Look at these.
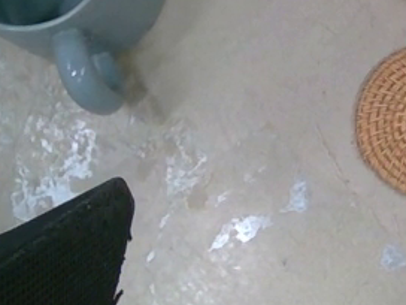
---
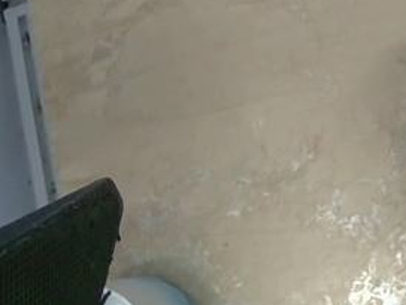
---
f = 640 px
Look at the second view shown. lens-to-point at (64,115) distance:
21 inches
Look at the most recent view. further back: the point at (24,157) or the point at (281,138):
the point at (24,157)
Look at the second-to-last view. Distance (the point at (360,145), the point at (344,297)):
4 inches
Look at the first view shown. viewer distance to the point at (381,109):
15 inches
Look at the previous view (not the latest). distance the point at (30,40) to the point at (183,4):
4 inches
